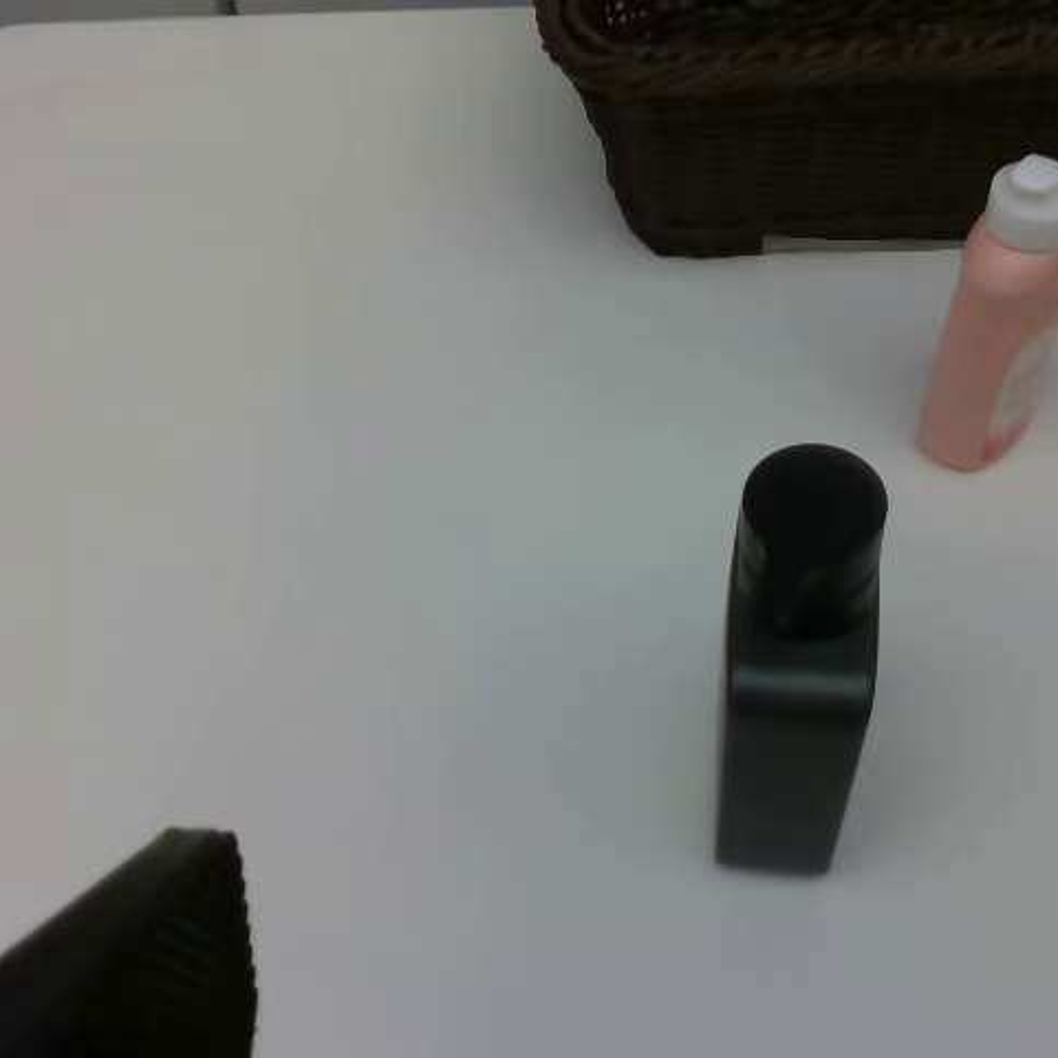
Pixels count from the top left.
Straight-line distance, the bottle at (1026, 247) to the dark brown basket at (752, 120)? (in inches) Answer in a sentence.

They're about 5.1 inches apart.

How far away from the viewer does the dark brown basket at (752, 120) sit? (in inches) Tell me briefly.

About 18.5 inches.

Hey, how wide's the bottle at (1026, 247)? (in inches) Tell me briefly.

Something like 1.2 inches.

